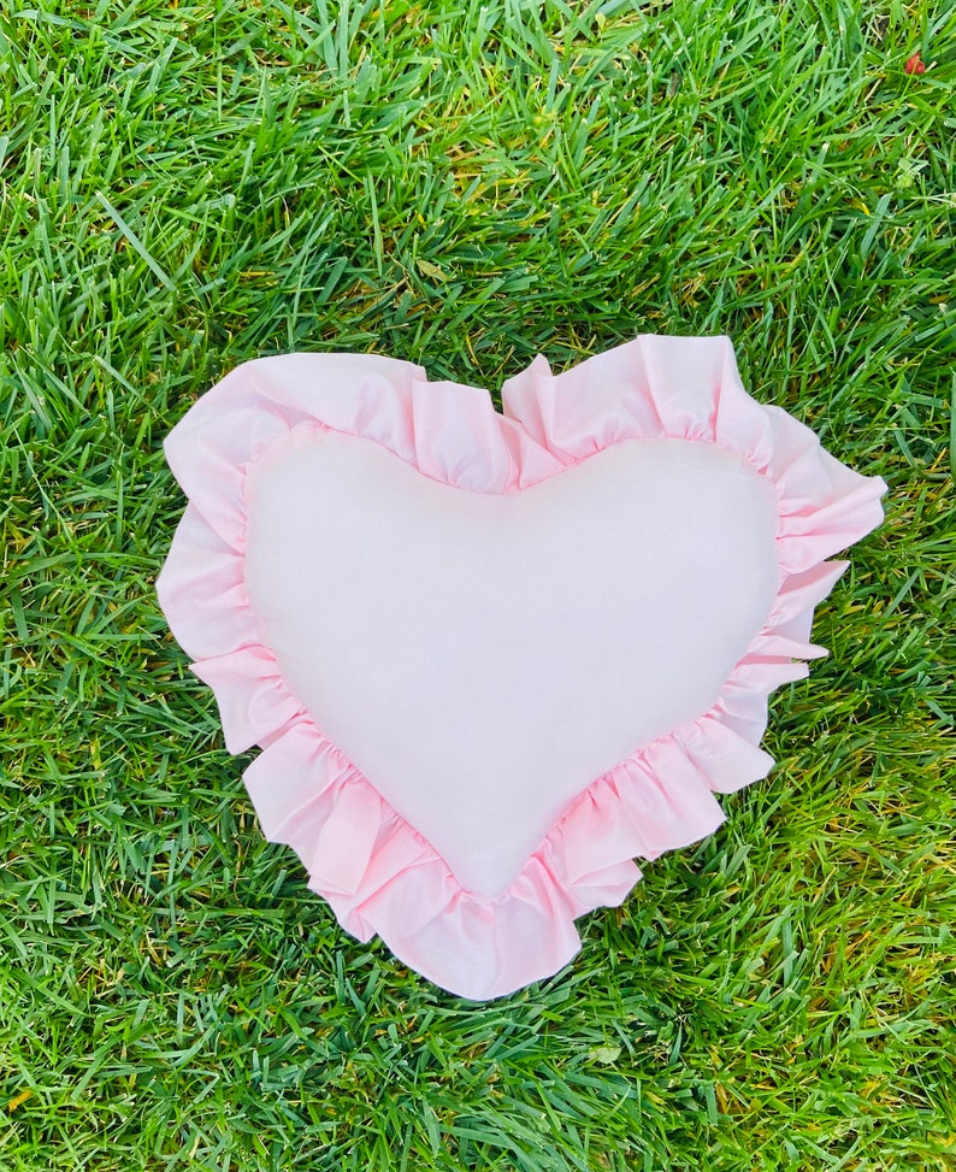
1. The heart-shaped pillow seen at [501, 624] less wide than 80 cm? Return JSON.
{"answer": true}
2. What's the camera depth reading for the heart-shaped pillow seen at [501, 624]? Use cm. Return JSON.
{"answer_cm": 76.1}
